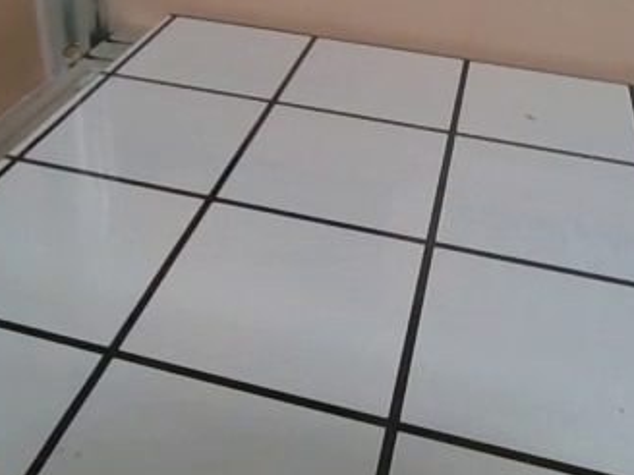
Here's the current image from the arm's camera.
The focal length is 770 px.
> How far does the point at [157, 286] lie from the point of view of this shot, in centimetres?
Its depth is about 29.8 cm.
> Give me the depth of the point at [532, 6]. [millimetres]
Approximately 464 mm.
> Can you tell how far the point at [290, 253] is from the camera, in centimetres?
Around 31.9 cm.
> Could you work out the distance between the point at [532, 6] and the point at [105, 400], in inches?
Straight line: 13.8 in.
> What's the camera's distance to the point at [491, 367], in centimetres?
About 27.6 cm.
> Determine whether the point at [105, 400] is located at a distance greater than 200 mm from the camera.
Yes
